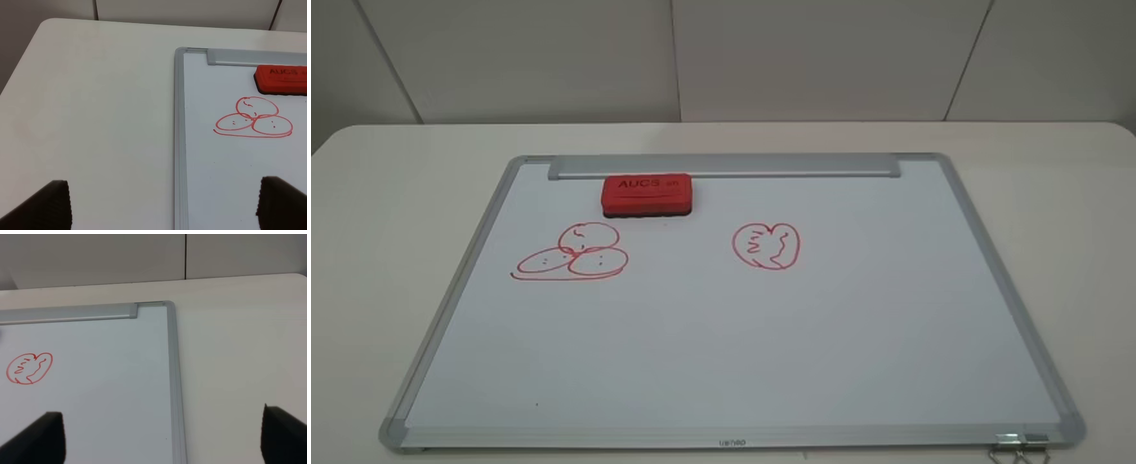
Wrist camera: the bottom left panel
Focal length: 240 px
How wide should I open the fingers to get around the heart scribble @ (28, 368)? Answer in a sentence.
To fit around the heart scribble @ (28, 368), the fingers should spread 8.2 centimeters.

Give me the range from the camera to the heart scribble @ (28, 368). Answer in a sentence.
The z-distance from the camera to the heart scribble @ (28, 368) is 45.8 centimeters.

